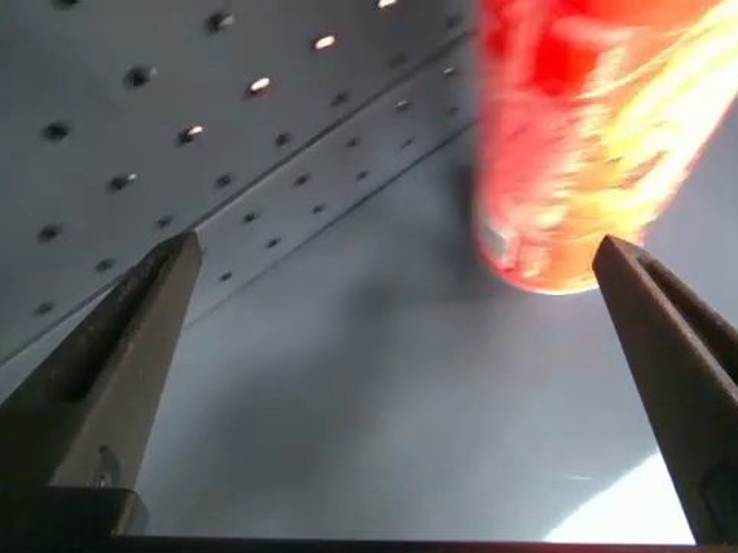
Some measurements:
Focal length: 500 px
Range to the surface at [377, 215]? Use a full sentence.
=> From the viewpoint of this photo, the surface at [377, 215] is 0.231 m away.
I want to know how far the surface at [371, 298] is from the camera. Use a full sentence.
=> Seen from the camera, the surface at [371, 298] lies at a depth of 0.214 m.
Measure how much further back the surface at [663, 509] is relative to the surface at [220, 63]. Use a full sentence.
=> The offset in depth of the surface at [663, 509] relative to the surface at [220, 63] is 0.032 m.
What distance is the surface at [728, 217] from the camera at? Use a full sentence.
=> The camera is separated from the surface at [728, 217] by 0.209 m.
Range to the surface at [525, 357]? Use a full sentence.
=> From the lens, the surface at [525, 357] is about 0.196 m away.
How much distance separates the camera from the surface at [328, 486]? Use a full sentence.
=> In camera coordinates, the surface at [328, 486] has a depth of 0.185 m.
